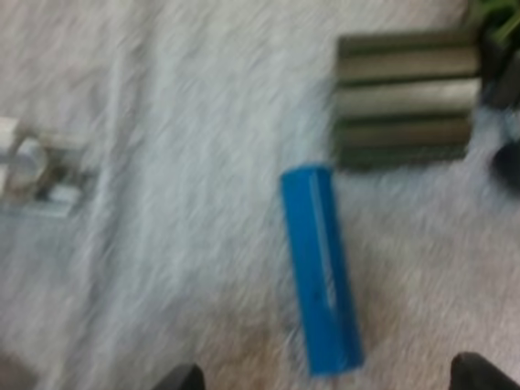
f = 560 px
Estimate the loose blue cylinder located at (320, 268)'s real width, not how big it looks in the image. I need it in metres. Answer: 0.016 m.
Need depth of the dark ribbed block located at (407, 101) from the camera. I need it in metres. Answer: 0.160 m.
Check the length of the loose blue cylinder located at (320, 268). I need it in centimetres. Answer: 6.6 cm.
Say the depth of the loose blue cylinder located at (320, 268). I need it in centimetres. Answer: 17.3 cm.
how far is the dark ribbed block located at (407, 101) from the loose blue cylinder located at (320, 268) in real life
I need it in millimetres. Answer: 56 mm.
